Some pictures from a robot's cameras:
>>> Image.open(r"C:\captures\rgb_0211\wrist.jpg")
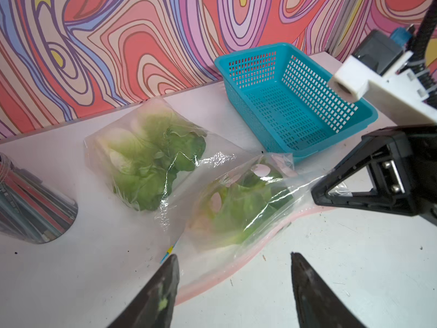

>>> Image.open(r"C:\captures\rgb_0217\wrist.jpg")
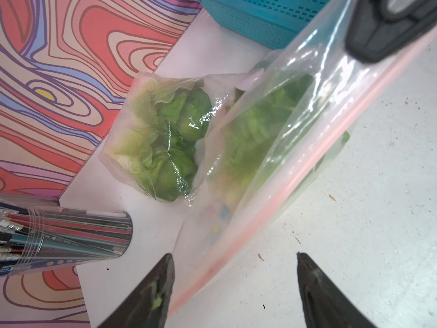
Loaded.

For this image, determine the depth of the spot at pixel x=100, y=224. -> 33.1 cm
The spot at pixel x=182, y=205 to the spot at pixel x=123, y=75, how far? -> 36.6 cm
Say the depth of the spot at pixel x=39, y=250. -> 26.1 cm
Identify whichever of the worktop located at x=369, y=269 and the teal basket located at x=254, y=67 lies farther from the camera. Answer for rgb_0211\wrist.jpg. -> the teal basket
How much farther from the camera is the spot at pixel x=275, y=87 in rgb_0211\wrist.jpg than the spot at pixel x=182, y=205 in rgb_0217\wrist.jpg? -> 25.1 cm
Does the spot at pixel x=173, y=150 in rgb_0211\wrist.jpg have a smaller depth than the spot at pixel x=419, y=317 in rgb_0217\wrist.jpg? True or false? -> false
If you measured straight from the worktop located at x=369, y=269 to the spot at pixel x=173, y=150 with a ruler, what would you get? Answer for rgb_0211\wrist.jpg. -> 40.8 cm
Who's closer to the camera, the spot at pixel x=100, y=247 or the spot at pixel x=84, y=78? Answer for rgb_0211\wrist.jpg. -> the spot at pixel x=100, y=247
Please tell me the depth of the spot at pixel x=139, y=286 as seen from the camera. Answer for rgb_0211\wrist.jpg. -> 31.0 cm
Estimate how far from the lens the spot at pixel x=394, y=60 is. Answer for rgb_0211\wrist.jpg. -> 13.2 cm
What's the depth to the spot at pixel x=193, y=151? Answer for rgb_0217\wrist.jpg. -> 32.9 cm
